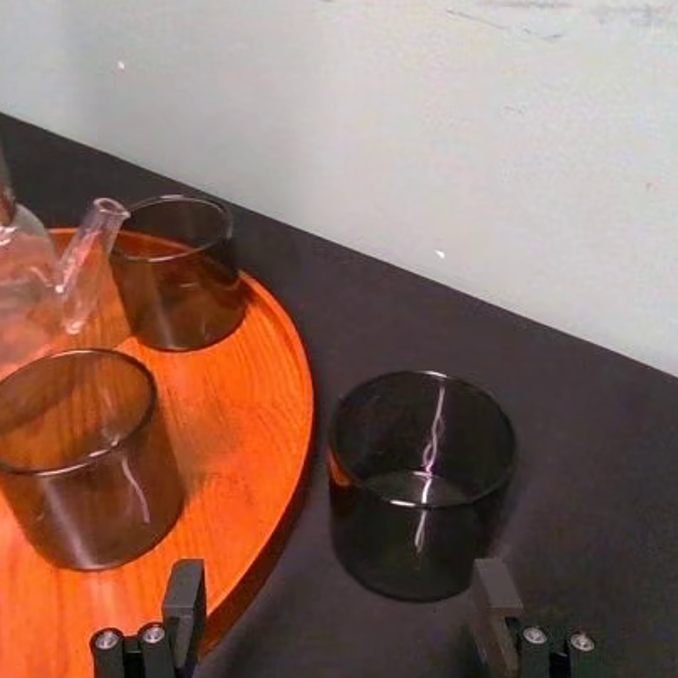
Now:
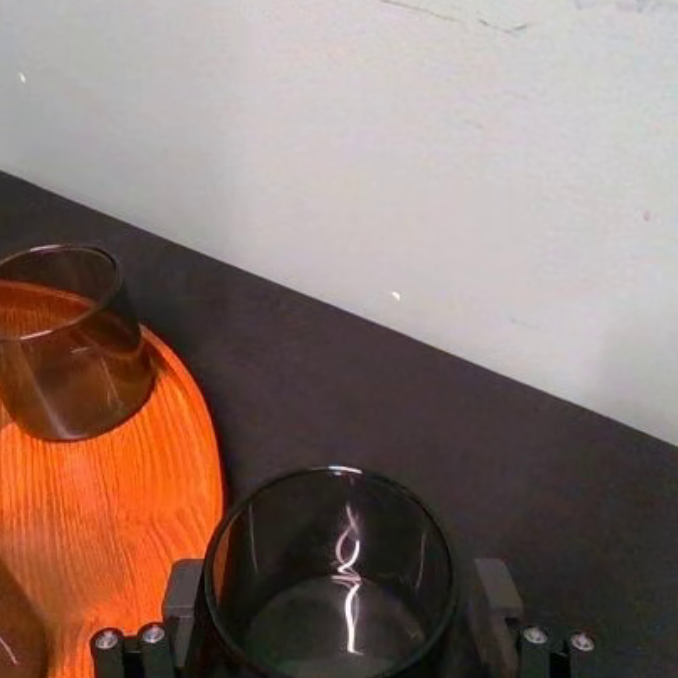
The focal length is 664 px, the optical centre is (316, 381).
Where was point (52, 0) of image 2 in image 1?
[160, 0]
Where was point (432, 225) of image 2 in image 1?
[475, 193]
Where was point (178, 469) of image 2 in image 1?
[269, 374]
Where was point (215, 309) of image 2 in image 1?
[287, 262]
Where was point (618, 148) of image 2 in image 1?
[627, 131]
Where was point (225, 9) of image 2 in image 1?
[315, 13]
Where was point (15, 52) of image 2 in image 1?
[118, 43]
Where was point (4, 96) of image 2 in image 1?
[101, 80]
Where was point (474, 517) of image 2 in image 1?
[504, 416]
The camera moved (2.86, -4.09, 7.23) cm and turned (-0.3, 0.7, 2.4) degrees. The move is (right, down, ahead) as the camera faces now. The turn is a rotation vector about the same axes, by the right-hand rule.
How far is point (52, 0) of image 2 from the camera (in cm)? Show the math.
In image 1: (160, 0)
Lens distortion: small
With the camera's turn undone = (160, 0) rotated by (0.3, -0.7, -2.4) degrees = (135, 1)
Shift in x = 135 - 52 = 83 px
Pixels from centre = 135 - 316 = -181 px
Depth = (focal length * move right - pixels from centre * move ahead) / shift = (664 * 2.86 - (-181) * 7.23) / 83 = (1899.04 - (-1308.63)) / 83 = 3207.67 / 83 = 38.6 cm
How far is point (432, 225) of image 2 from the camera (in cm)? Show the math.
In image 1: (475, 193)
Lens distortion: small
With the camera's turn undone = (475, 193) rotated by (0.3, -0.7, -2.4) degrees = (459, 183)
Shift in y = 183 - 225 = -42 px
Pixels from centre = 183 - 381 = -198 px
Depth = (focal length * move down - pixels from centre * move ahead) / shift = (664 * (-4.09) - (-198) * 7.23) / (-42) = (-2715.76 - (-1431.54)) / (-42) = -1284.22 / (-42) = 30.6 cm
